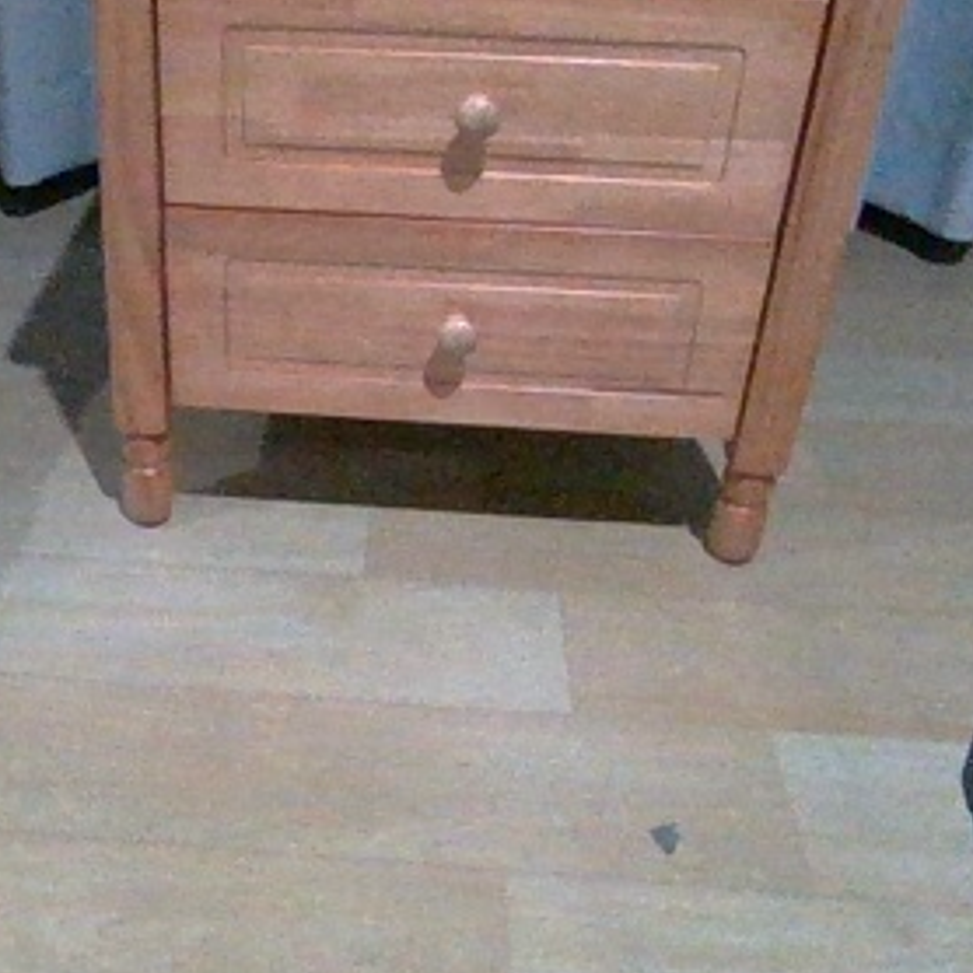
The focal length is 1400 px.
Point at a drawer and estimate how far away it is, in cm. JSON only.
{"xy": [320, 92], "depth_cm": 77.1}
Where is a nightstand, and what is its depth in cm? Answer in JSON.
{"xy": [498, 36], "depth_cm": 74.8}
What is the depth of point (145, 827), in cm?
74.2
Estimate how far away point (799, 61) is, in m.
0.74
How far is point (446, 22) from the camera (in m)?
0.75
